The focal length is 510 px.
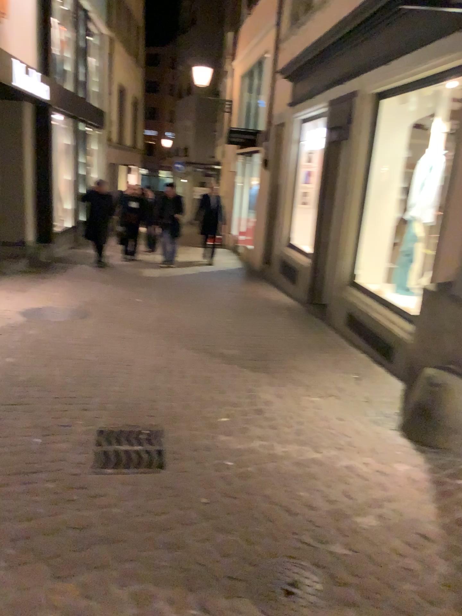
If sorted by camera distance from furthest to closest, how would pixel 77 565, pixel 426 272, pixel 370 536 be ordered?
pixel 426 272
pixel 370 536
pixel 77 565

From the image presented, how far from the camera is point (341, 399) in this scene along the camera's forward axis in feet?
11.4

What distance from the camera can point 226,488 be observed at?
2.39m

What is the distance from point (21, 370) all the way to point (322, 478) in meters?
2.34

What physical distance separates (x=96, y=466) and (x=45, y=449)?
32 centimetres

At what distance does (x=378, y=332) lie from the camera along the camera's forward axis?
4.35 meters

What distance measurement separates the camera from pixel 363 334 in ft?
15.0

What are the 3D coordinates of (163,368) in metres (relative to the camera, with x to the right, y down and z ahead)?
(-0.52, 0.53, 4.02)

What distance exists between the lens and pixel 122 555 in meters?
1.92

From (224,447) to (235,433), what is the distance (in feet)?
0.63

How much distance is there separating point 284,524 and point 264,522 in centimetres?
8

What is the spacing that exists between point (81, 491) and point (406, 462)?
64.5 inches

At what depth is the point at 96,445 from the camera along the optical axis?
275 cm

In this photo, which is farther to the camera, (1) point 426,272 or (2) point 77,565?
(1) point 426,272

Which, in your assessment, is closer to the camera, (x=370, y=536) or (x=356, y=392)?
(x=370, y=536)

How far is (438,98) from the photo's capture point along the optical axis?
12.6 ft

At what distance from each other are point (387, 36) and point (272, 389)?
3091 millimetres

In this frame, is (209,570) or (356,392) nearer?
(209,570)

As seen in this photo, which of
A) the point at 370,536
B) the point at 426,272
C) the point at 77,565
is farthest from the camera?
the point at 426,272

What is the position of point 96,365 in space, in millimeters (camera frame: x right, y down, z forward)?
(-1036, 499, 3947)

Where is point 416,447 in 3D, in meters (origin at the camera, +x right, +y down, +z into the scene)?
(1.03, 0.81, 2.81)

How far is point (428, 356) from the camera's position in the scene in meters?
3.43

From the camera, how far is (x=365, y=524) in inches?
84.6
